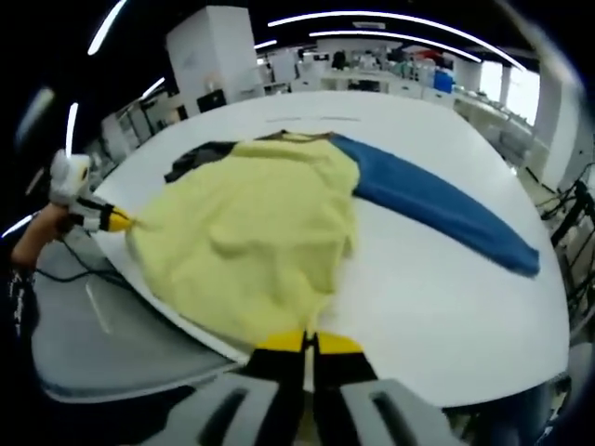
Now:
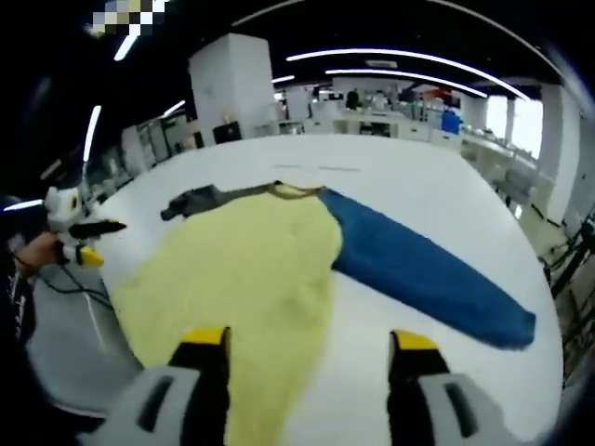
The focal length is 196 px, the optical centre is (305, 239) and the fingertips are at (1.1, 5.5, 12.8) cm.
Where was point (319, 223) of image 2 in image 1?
[334, 160]
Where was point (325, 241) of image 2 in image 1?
[344, 173]
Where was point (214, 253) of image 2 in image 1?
[234, 193]
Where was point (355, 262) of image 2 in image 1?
[374, 190]
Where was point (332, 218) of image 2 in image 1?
[346, 156]
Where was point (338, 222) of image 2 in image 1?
[353, 159]
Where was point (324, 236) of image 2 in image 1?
[342, 169]
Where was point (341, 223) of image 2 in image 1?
[356, 159]
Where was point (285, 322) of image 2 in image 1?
[316, 237]
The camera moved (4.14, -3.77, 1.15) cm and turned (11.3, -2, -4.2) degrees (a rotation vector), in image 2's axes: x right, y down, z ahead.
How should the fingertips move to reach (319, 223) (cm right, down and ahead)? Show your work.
Same point in image 1: (334, 160)
Lens distortion: too large to triangulate
Depth by eye ≈ 29.8 cm
Right of the camera = (x - centre x) · depth / focal length = (319 - 305) · 29.8 / 196 = 2.1 cm
Down from the camera = (y - centre y) · depth / focal length = (223 - 239) · 29.8 / 196 = -2.4 cm
Offset = (right, down, depth) - fingertips = (2.1, -2.4, 29.8) - (1.1, 5.5, 12.8) = (1.0, -7.9, 17.0) cm
Between the fingers? no
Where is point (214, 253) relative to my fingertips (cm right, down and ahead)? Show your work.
Same point in image 1: (234, 193)
Lens distortion: too large to triangulate
Depth by eye ≈ 27.8 cm
Right of the camera ≈ -14.1 cm
Down from the camera ≈ 2.2 cm
Offset = (right, down, depth) - fingertips = (-14.1, 2.2, 27.8) - (1.1, 5.5, 12.8) = (-15.2, -3.3, 15.0) cm
Between the fingers? no
